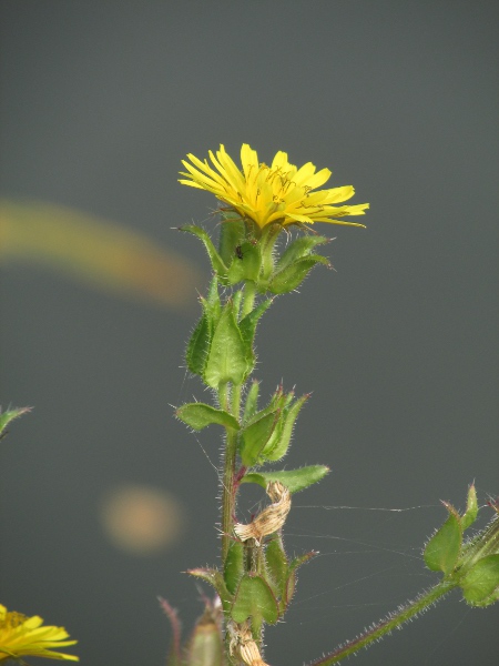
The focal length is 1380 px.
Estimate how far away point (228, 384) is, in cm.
21.3
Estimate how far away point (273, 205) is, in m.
0.209
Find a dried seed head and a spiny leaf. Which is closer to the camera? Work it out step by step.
Dried seed head: pixel (267, 515), depth ≈ 19.3 cm
Spiny leaf: pixel (289, 477), depth ≈ 21.4 cm
Comparison: 19.3 < 21.4
Closer to the camera: dried seed head
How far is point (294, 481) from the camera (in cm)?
21.4
